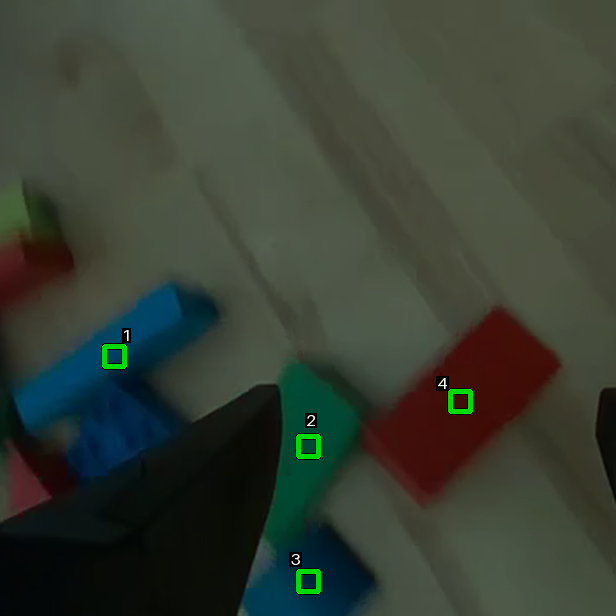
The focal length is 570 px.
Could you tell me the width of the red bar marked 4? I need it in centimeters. 2.7
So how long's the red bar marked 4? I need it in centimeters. 5.9
